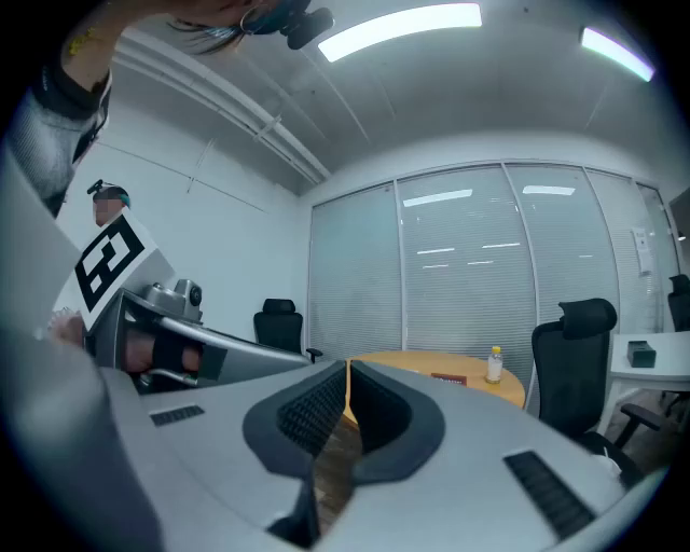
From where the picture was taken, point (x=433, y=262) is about 1.26 metres away.
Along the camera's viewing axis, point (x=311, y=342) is 1.73 metres out.
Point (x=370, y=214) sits 1.58 metres from the camera.
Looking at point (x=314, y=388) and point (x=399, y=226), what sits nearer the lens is point (x=314, y=388).
